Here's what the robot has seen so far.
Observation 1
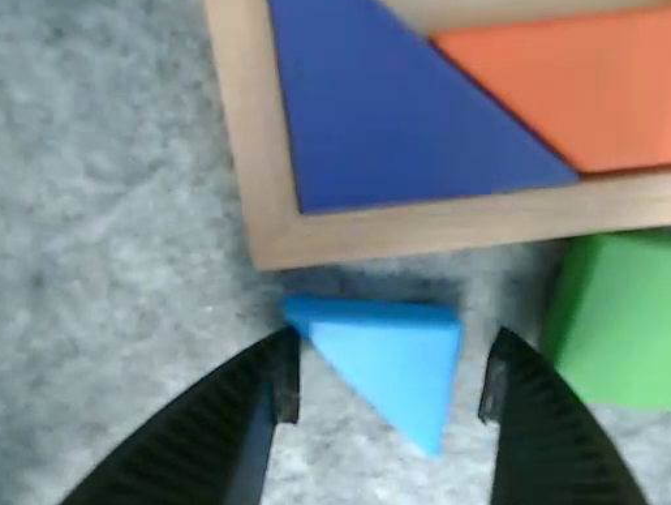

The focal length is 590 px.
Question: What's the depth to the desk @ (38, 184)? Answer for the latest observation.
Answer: approx. 4.2 in

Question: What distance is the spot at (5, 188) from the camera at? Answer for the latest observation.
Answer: approx. 4.2 in

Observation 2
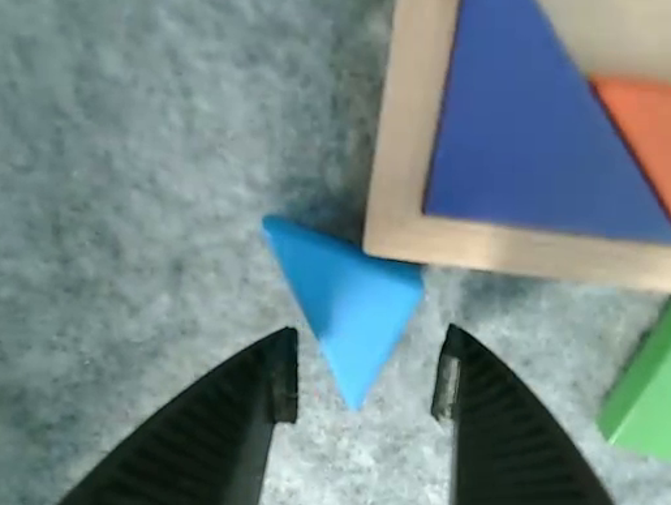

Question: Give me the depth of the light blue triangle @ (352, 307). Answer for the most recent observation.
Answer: approx. 4.7 in

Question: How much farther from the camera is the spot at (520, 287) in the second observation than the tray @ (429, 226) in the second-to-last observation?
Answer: 0.8 in

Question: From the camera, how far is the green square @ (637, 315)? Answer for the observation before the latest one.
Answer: approx. 4.4 in

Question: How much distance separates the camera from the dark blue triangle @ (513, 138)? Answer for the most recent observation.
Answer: approx. 4.0 in

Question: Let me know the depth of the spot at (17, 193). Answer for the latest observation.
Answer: approx. 4.8 in

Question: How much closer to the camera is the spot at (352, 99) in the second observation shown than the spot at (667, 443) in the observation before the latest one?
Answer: 1.1 in

